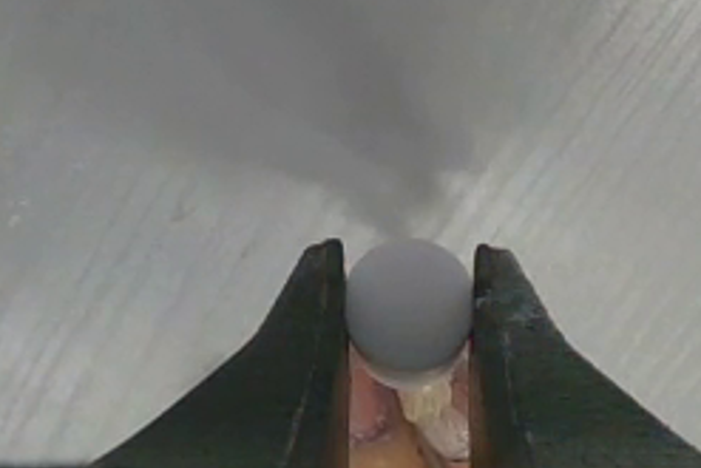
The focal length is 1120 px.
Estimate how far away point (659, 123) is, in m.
0.161
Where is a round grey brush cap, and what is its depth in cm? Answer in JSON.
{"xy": [407, 287], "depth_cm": 12.9}
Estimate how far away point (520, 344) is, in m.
0.108
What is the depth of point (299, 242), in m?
0.165
